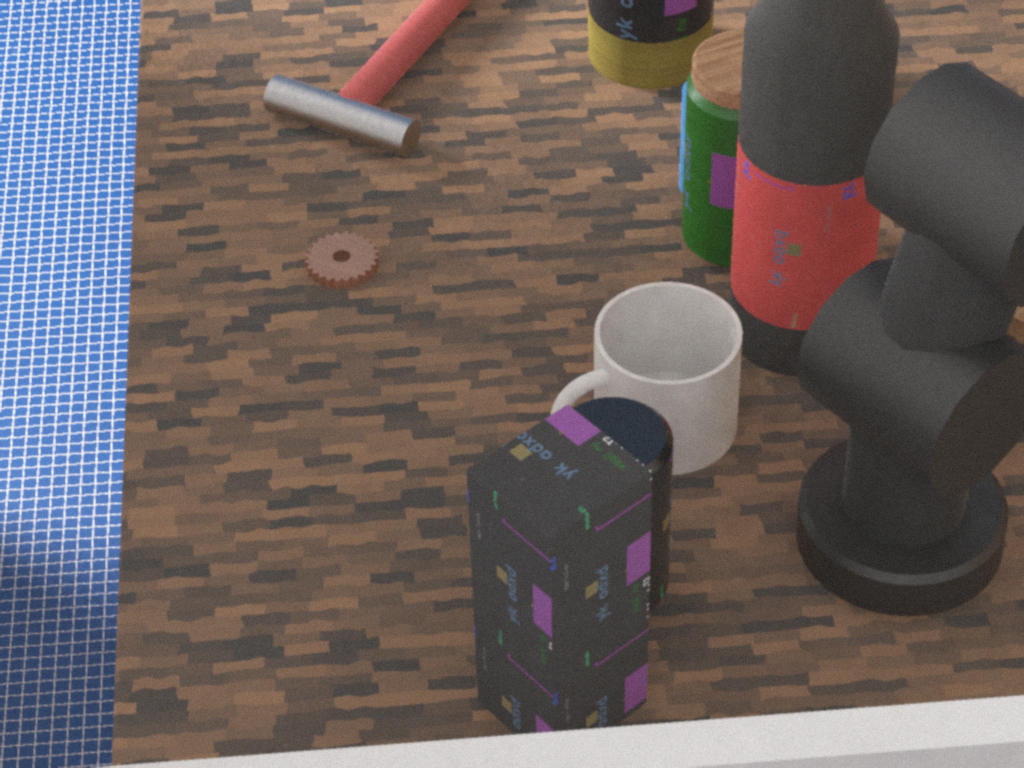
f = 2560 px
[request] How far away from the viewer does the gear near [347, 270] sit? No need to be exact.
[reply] The depth is 1.6m.
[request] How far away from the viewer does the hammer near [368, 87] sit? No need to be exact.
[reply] The depth is 1.8m.
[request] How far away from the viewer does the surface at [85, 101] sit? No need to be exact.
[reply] The depth is 3.0m.
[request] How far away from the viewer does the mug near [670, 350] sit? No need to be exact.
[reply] The depth is 1.6m.
